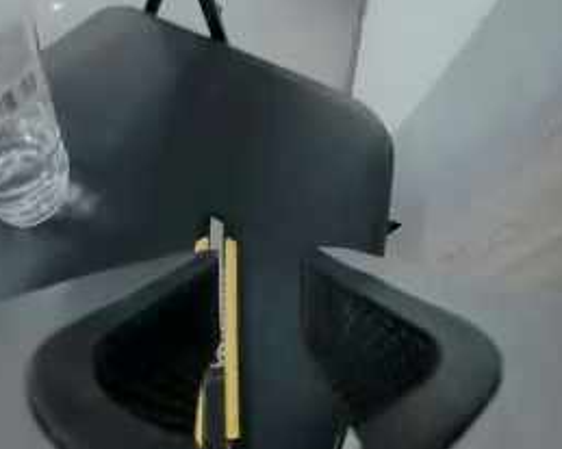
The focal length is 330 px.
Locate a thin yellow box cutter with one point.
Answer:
(228, 348)

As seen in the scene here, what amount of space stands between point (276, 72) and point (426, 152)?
1.008ft

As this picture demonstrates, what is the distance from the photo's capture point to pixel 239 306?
0.755 feet

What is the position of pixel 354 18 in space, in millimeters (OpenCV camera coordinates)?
(341, -866, 1204)

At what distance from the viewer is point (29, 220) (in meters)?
0.19

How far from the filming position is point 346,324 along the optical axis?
0.09 m

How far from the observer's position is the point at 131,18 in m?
0.31

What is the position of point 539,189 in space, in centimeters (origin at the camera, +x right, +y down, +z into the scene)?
(30.7, -1.9, 34.7)

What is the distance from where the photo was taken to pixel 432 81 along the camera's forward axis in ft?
1.40

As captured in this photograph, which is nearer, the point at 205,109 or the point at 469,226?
the point at 205,109

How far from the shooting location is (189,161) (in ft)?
0.86

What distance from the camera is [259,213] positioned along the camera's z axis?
262 mm

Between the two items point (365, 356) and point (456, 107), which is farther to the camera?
point (456, 107)

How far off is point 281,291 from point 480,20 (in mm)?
386

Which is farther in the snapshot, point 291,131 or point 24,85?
point 291,131

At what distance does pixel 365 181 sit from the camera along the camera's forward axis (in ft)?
1.00

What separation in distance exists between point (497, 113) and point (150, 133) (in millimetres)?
434

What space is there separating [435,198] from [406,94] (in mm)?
189
